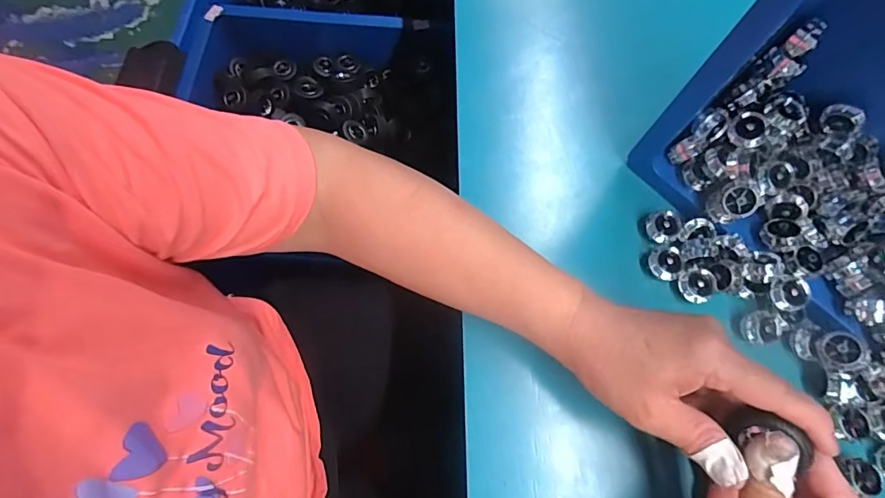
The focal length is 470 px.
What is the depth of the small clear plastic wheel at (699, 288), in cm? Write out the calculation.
Opposite edges: (676, 285), (717, 285)
Actual size ≈ 2.9 cm
Size in the image = 717 - 676 = 41 px
Depth = focal length * actual size / size in the image = 470 * 2.9 / 41 = 33.2 cm
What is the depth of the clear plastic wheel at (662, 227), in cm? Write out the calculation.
Opposite edges: (642, 227), (682, 227)
Actual size ≈ 3.0 cm
Size in the image = 682 - 642 = 40 px
Depth = focal length * actual size / size in the image = 470 * 3.0 / 40 = 35.2 cm
